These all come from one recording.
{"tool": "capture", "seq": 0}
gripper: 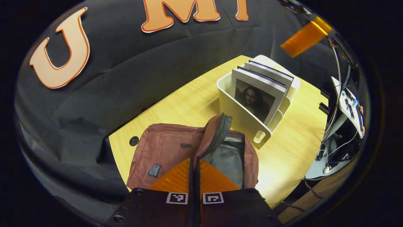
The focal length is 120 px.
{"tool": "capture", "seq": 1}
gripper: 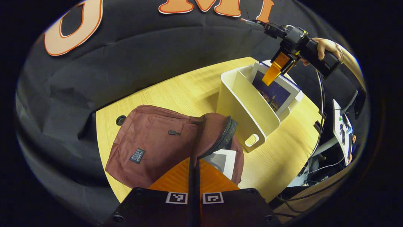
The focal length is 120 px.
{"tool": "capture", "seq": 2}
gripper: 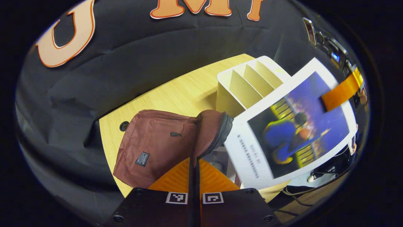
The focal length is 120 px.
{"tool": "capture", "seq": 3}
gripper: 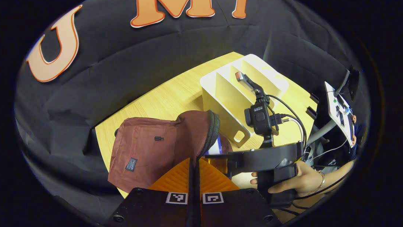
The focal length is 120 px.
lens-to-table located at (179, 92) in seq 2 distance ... 58.2 centimeters
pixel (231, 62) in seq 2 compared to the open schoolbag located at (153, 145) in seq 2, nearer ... the open schoolbag located at (153, 145) in seq 2
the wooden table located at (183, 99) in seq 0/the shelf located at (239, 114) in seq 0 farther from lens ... the wooden table
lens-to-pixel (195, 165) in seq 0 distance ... 12.3 centimeters
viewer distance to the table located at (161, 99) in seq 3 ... 57.9 centimeters
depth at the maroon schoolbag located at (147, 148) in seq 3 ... 33.2 centimeters
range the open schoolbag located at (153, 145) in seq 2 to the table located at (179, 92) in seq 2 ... 34.3 centimeters
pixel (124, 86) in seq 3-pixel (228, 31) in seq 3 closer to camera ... pixel (124, 86) in seq 3
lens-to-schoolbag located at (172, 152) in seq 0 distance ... 34.6 centimeters
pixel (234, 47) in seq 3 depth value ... 77.6 centimeters
